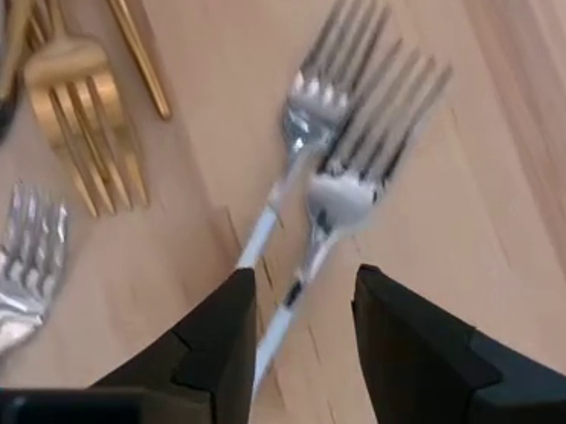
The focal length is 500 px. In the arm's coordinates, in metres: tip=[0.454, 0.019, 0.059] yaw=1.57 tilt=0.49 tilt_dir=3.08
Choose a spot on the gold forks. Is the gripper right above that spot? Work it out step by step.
Gold forks: at (78, 96)
Going straight down, the gripper lands at: (289, 278)
Offset right in the image ≈ -0.068 m
Offset up in the image ≈ 0.057 m
Image right, in the arm's axes = (cos(yaw), sin(yaw)) = (cos(1.57), sin(1.57)) = (0.001, 1.000)
Image up, in the arm's axes = (-sin(yaw), cos(yaw)) = (-1.000, 0.001)
Move = offset right × image right + offset up × image up = -0.068 × (0.001, 1.000) + 0.057 × (-1.000, 0.001) = (-0.057, -0.068) m
Goal = tip + move = (0.454, 0.019) + (-0.057, -0.068) = (0.397, -0.049) m
Distance to move = √((-0.057)² + (-0.068)²) = 0.089 m
Lined up (within 0.02 m)? 0.089 ≥ 0.02, so no
